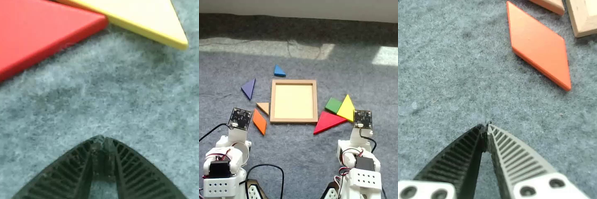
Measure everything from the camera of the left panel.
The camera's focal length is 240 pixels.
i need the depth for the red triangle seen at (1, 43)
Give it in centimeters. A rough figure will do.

11 cm or so.

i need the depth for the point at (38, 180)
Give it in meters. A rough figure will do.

Maybe 0.09 m.

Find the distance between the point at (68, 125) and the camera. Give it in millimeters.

Maybe 119 mm.

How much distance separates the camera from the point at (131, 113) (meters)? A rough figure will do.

It's roughly 0.12 m from the lens.

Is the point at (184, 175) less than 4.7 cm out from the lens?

no

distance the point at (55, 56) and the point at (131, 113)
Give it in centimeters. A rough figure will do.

Roughly 5 cm.

